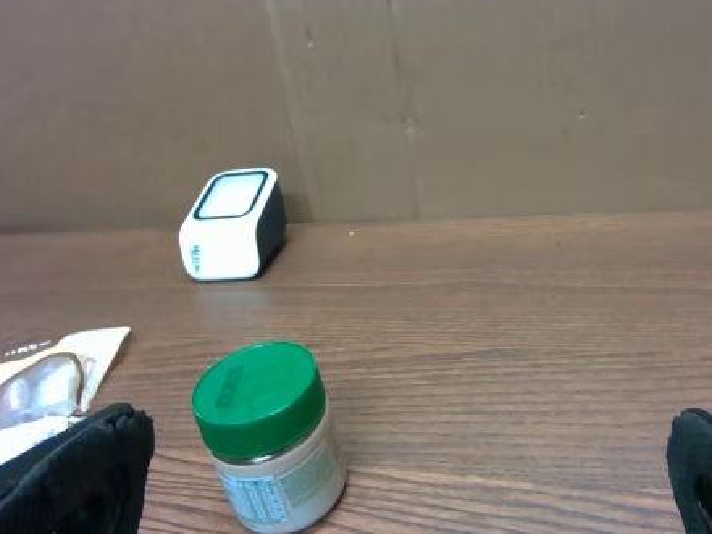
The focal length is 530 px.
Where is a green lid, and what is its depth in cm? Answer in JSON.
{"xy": [257, 396], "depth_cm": 26.4}
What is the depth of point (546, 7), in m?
0.53
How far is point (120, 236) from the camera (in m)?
0.74
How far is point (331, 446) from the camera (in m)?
0.29
